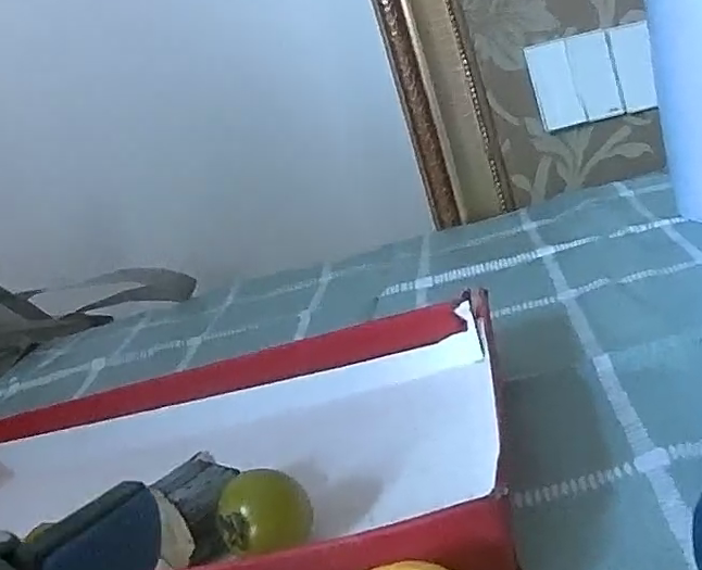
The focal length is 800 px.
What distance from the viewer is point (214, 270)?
0.945 metres

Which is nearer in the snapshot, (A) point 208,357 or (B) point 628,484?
(B) point 628,484

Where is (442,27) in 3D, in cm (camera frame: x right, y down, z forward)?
(8.7, -25.4, 76.8)

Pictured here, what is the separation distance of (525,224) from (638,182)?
113mm

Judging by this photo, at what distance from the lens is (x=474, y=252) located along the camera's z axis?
642 millimetres

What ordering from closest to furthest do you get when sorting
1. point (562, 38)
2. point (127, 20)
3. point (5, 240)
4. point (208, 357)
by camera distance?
point (208, 357), point (562, 38), point (127, 20), point (5, 240)

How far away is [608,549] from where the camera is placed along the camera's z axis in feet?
0.761

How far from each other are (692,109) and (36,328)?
2.075 feet

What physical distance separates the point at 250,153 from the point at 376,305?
40.2cm

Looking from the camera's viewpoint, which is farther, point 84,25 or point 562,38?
point 84,25

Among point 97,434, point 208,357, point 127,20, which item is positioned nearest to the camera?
point 97,434

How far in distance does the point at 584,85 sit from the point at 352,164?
10.71 inches

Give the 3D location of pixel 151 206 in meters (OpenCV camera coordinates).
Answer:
(-0.235, -0.092, 0.934)

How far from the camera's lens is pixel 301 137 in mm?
902

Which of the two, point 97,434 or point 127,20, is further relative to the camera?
point 127,20

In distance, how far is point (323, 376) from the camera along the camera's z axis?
1.353ft

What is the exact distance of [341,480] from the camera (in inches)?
12.87

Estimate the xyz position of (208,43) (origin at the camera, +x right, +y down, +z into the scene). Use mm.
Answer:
(-165, -273, 886)

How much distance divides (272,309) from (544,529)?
1.370 ft

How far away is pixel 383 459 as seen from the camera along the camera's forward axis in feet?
1.089

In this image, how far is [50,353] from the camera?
73.3 centimetres

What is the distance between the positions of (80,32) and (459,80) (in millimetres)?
453

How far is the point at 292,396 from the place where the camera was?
0.414m
